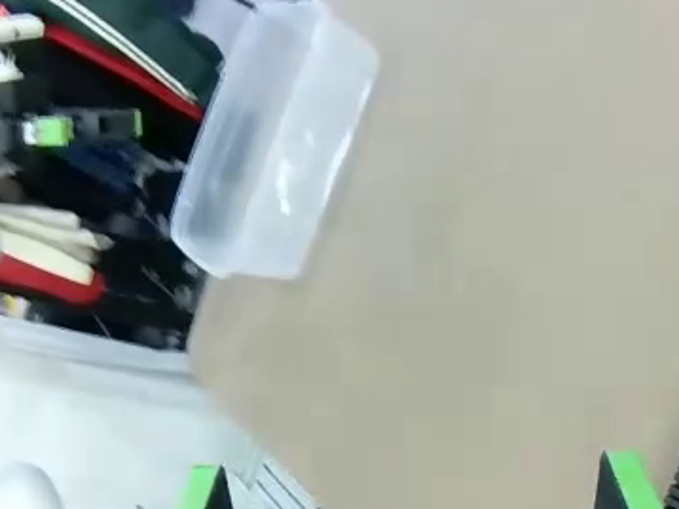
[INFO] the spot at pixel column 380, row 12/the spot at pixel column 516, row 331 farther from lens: The spot at pixel column 380, row 12.
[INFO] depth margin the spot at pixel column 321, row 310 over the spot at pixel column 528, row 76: 15.9cm.
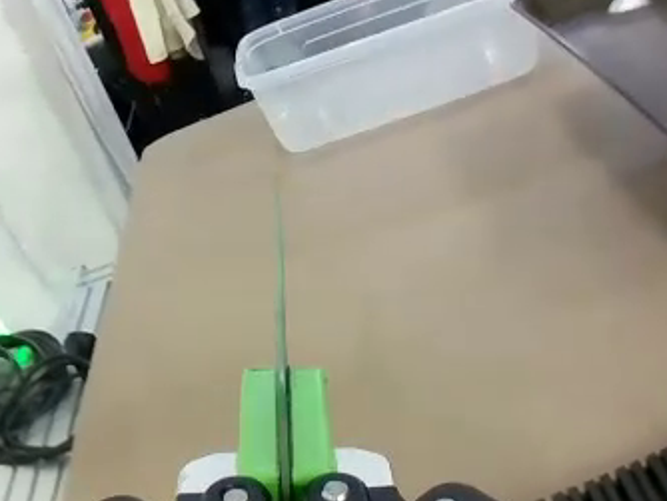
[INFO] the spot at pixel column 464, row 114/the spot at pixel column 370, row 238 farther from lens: The spot at pixel column 464, row 114.
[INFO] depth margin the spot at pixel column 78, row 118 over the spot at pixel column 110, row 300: 131.8cm.
